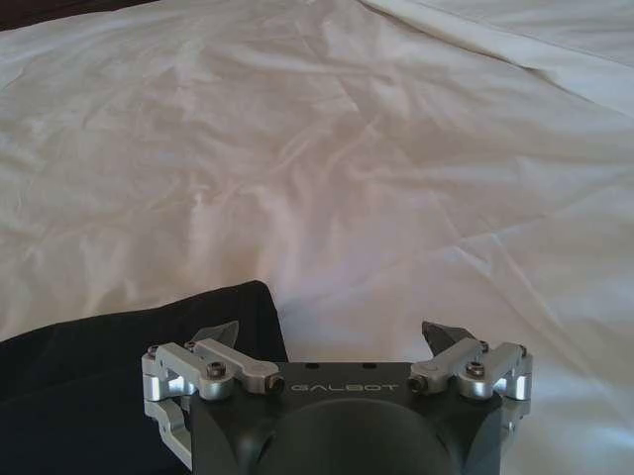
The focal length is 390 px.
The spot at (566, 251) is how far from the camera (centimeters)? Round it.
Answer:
30 cm
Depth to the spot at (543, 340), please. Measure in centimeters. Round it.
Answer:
25 cm
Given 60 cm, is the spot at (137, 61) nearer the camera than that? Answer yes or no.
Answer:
no
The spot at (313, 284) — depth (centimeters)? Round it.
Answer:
33 cm
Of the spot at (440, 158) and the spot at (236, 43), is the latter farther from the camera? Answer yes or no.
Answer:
yes
